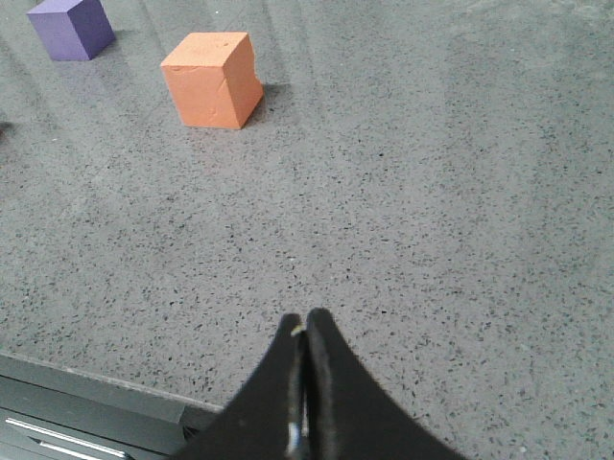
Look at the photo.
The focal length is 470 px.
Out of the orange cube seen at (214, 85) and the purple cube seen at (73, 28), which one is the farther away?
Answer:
the purple cube
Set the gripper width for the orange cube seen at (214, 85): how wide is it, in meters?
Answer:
~0.083 meters
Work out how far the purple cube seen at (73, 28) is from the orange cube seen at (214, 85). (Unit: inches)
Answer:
~10.8 inches
